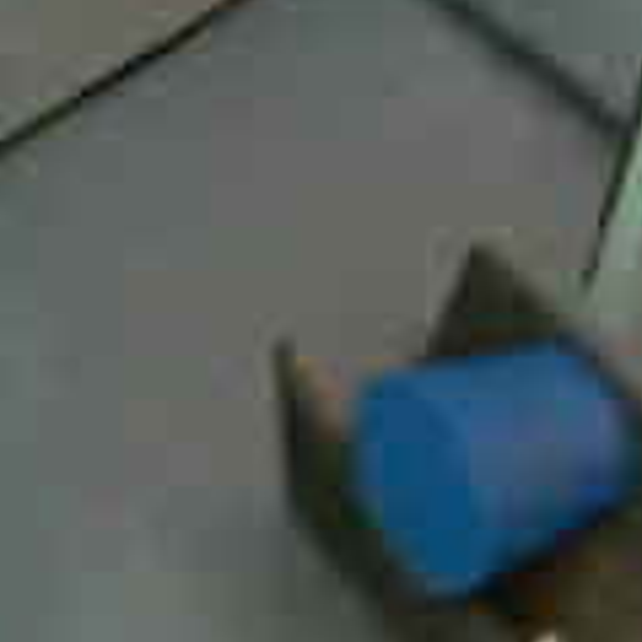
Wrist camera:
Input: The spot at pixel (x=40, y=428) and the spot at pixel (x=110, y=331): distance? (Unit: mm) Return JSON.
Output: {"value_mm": 43}
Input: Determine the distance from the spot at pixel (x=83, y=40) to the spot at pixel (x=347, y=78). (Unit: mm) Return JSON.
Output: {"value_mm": 138}
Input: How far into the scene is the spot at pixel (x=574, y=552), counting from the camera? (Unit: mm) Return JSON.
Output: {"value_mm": 307}
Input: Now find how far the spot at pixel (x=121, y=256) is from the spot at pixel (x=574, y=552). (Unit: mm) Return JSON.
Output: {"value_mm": 218}
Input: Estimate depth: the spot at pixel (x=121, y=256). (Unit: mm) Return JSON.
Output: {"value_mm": 390}
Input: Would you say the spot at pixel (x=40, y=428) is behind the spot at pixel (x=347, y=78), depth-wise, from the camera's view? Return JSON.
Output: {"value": false}
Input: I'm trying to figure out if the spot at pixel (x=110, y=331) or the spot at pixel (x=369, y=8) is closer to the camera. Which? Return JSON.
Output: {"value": "spot at pixel (x=110, y=331)"}
